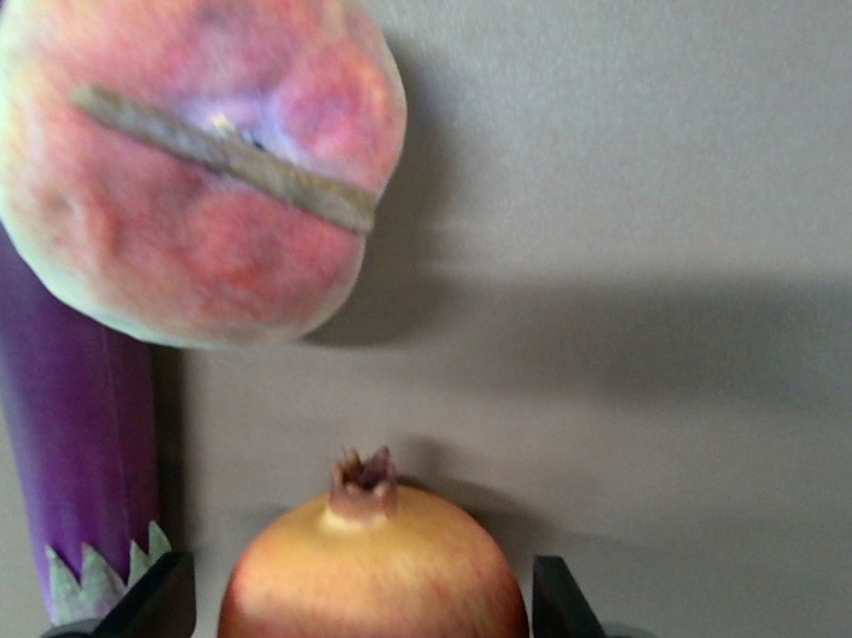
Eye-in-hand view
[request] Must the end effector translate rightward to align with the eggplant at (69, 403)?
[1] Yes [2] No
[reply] [2] No
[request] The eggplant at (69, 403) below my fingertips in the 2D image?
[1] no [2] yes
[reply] [1] no
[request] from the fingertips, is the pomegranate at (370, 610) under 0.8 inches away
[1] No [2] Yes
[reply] [1] No
